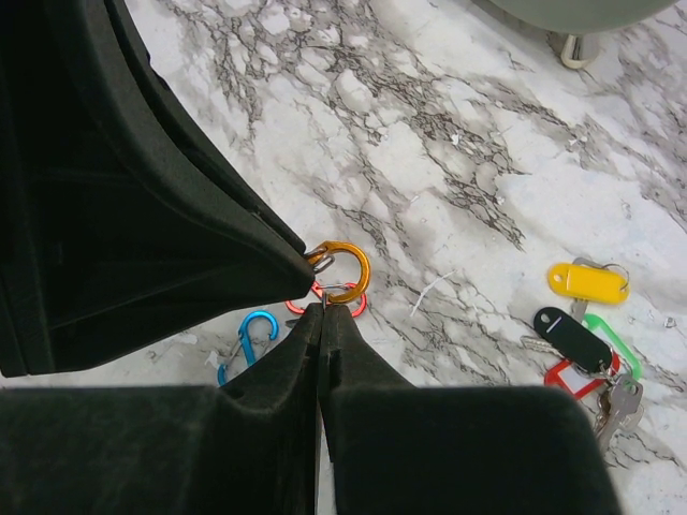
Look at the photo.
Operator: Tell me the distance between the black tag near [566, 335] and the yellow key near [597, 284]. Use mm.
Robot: ~41 mm
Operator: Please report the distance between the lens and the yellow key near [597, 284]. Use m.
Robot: ~0.266 m
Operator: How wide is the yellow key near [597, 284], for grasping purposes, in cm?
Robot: ~2.1 cm
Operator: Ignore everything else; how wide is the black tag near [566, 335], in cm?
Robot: ~2.2 cm
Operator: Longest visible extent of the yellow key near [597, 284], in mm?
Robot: ~51 mm
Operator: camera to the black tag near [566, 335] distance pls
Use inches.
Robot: ~10.1 in
